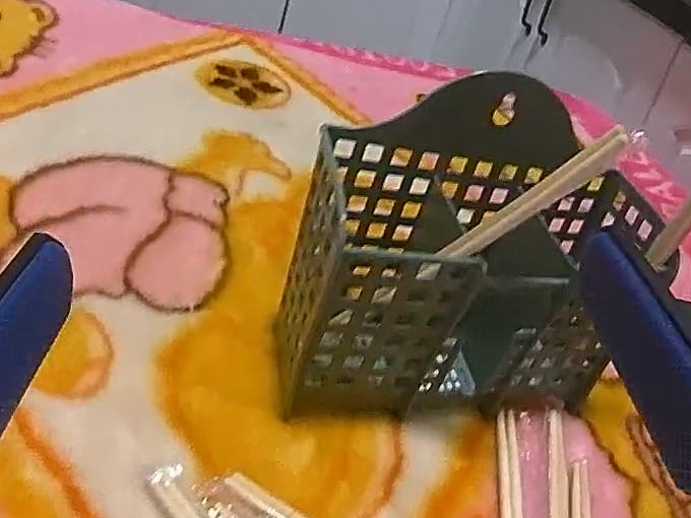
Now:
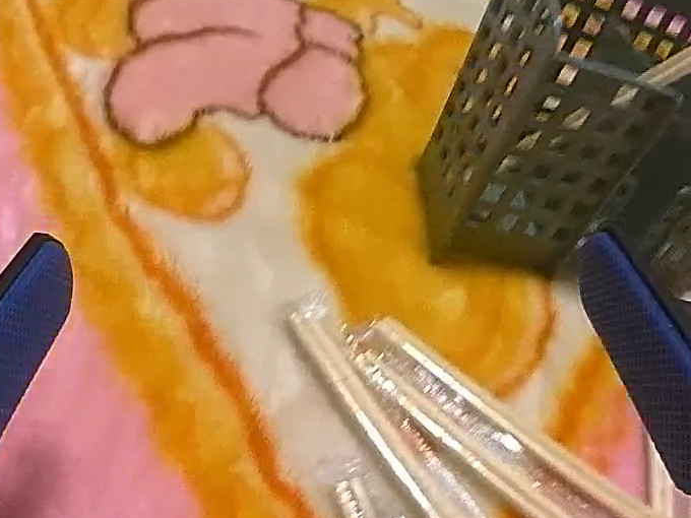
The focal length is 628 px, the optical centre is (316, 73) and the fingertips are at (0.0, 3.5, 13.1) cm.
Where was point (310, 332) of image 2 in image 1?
[165, 491]
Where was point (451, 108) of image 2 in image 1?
[291, 276]
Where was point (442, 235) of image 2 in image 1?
[287, 396]
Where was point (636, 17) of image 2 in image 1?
[464, 172]
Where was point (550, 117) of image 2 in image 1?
[358, 296]
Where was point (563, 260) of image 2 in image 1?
[409, 403]
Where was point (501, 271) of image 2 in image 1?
[351, 419]
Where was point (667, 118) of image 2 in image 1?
[477, 283]
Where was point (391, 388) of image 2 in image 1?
out of view
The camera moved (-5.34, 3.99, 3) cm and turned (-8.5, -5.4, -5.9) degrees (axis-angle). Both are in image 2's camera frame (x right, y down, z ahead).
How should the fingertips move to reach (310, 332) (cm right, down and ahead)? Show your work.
Same point in image 1: (165, 491)
Lens distortion: too large to triangulate
Estimated depth ≈ 20.6 cm
Right of the camera ≈ -0.2 cm
Down from the camera ≈ 9.1 cm
Offset = (right, down, depth) - fingertips = (-0.2, 9.1, 20.6) - (0.0, 3.5, 13.1) = (-0.2, 5.6, 7.5) cm
Between the fingers? no
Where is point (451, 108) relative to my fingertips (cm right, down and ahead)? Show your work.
Same point in image 1: (291, 276)
Lens distortion: small
Corrected for the turn = (291, 276) rotated by (8.5, 5.4, 5.9) degrees = (335, 177)
Shift in x = 335 - 451 = -116 px
Pixels from centre = 335 - 316 = 19 px
Depth = (focal length × move right - pixels from centre × move ahead) / shift = (628 × (-5.34) - 19 × 3) / (-116) = (-3353.52 - 57) / (-116) = -3410.52 / (-116) = 29.4 cm
Right of the camera = (x - centre x) × depth / focal length = (451 - 316) × 29.4 / 628 = 6.3 cm
Down from the camera = (y - centre y) × depth / focal length = (108 - 73) × 29.4 / 628 = 1.6 cm
Offset = (right, down, depth) - fingertips = (6.3, 1.6, 29.4) - (0.0, 3.5, 13.1) = (6.3, -1.9, 16.3) cm
Between the fingers? no
